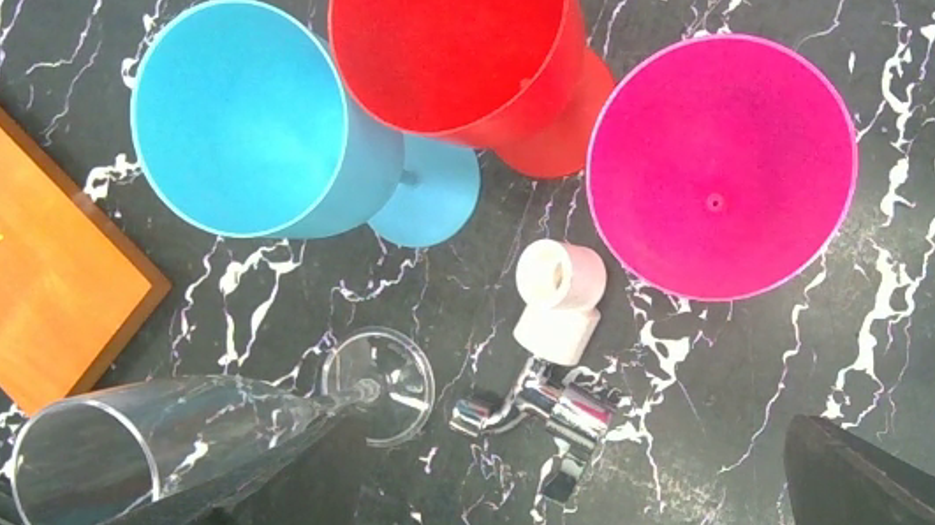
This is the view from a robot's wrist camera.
[request] If the image were mirrored left-to-right, which side would the blue cup seen at (272, 161) be on relative to the red cup seen at (469, 67), right or left?
a. right
b. left
[reply] a
[request] Turn this picture upside down. Is the pink cup seen at (722, 138) then on the left or right of the blue cup seen at (272, 161)?
a. right
b. left
[reply] b
[request] Turn this photo upside down. Is the gripper then to the right or left of the pink cup seen at (722, 138)?
a. left
b. right
[reply] b
[request] If the gripper slid straight sideways into the red cup seen at (469, 67), which side of the red cup seen at (469, 67), as the camera sees it, would take the hit, left or right?
a. left
b. right
[reply] b
